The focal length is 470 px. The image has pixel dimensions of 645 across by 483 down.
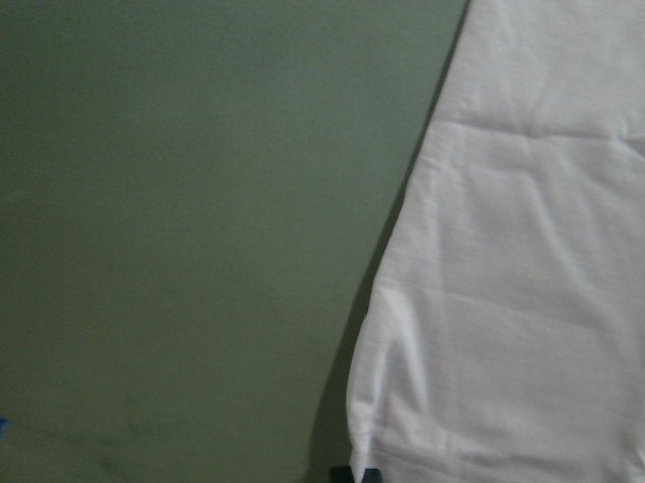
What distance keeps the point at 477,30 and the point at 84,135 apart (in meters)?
0.15

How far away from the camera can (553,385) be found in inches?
6.36

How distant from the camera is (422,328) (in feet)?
0.53

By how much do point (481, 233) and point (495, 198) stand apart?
1.4cm

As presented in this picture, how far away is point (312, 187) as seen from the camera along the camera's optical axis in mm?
166

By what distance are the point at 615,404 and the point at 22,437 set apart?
0.20 m

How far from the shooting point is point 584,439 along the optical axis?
16.0 cm

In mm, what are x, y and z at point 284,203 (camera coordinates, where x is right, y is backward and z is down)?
(-14, -165, -14)

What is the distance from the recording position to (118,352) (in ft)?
0.53

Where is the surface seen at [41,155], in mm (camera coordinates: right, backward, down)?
(-99, -165, -31)

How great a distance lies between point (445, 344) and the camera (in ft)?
0.53

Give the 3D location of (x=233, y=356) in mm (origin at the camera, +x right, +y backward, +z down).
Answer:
(-31, -161, 39)

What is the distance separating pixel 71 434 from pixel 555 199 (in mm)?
187

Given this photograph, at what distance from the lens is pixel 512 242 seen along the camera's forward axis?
0.17 metres

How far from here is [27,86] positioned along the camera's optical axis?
167mm

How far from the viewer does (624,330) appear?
0.536 feet

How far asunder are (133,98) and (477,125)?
0.404ft

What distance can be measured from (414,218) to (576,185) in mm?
60
